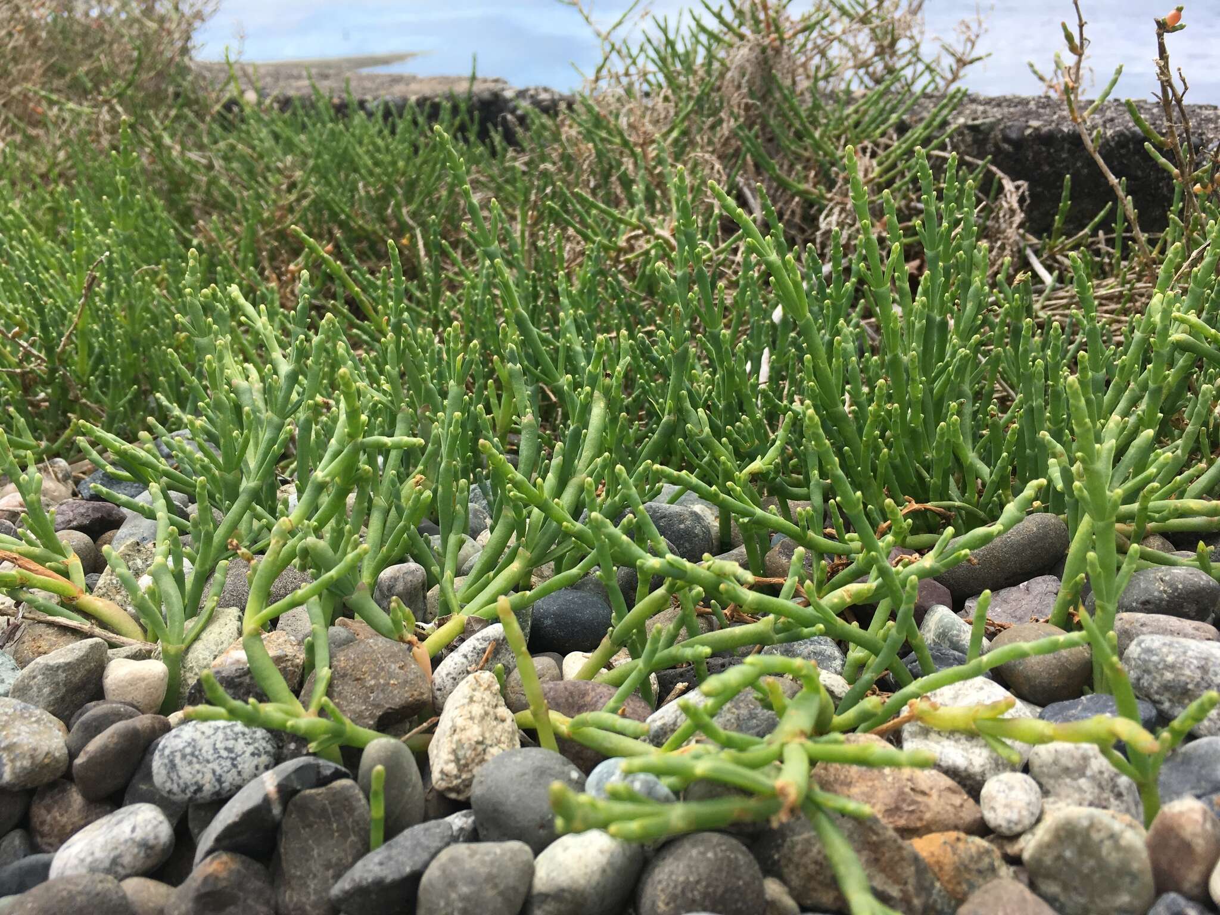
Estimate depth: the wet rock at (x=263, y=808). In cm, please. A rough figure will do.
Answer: 38 cm.
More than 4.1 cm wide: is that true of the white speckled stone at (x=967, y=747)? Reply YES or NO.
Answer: NO
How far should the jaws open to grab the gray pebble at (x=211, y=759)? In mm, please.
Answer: About 21 mm across.
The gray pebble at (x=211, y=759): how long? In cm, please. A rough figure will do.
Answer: That's around 3 cm.
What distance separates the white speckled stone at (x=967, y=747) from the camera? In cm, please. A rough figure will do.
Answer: Roughly 39 cm from the viewpoint.
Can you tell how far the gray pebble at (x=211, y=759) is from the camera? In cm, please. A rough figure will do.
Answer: Maybe 40 cm.
